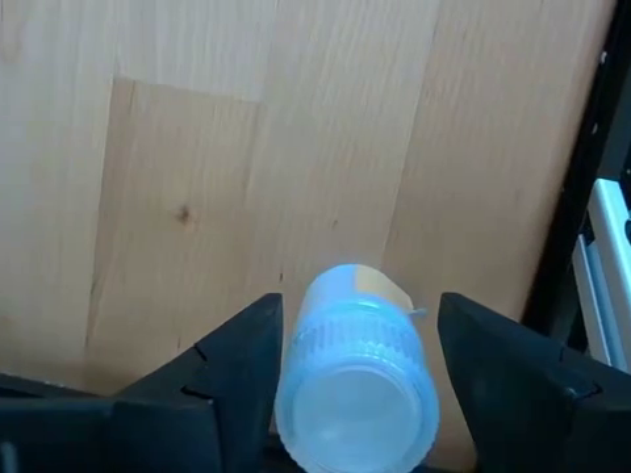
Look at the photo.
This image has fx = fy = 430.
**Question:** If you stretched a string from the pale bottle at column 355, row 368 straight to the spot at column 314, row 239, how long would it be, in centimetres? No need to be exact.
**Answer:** 6 cm

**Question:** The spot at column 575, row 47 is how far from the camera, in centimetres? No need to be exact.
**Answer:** 12 cm

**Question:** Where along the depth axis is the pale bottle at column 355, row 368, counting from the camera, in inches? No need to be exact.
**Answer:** 3 in

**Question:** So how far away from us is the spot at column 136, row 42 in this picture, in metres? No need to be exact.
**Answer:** 0.13 m

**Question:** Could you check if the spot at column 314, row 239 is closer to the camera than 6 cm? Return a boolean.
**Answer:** False

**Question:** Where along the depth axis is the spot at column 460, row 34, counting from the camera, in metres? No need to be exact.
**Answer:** 0.12 m

